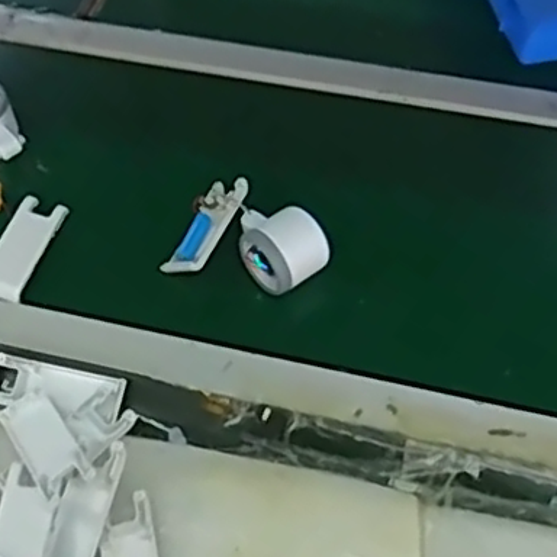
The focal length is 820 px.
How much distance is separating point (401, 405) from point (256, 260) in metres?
0.17

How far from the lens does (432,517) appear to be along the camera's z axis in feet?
1.90

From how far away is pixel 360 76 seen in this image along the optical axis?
0.83 metres

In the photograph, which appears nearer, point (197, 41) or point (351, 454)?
point (351, 454)

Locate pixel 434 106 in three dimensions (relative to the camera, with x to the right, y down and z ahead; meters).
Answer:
(0.149, -0.165, 0.802)

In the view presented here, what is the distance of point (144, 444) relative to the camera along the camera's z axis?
60.1cm

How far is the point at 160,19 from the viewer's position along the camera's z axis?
89.1 centimetres

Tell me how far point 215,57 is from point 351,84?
14.5 centimetres

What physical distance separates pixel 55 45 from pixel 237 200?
297 millimetres

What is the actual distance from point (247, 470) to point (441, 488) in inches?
5.50

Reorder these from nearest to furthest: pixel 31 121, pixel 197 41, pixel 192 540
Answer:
pixel 192 540, pixel 31 121, pixel 197 41

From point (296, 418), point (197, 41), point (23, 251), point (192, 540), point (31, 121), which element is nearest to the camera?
point (192, 540)

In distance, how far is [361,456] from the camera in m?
0.61

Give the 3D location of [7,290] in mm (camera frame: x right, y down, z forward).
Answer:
(-227, 10, 680)

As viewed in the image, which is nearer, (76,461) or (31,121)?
(76,461)

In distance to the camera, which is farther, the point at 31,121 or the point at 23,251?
the point at 31,121

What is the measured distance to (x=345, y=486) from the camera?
591 mm

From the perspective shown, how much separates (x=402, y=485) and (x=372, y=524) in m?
0.04

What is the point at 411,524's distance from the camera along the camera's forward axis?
57.6 cm

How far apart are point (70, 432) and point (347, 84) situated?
1.440 feet

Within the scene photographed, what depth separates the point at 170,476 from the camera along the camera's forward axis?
583mm

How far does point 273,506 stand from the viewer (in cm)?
57.6

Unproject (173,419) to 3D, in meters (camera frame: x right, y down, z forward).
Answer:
(-0.080, 0.107, 0.615)
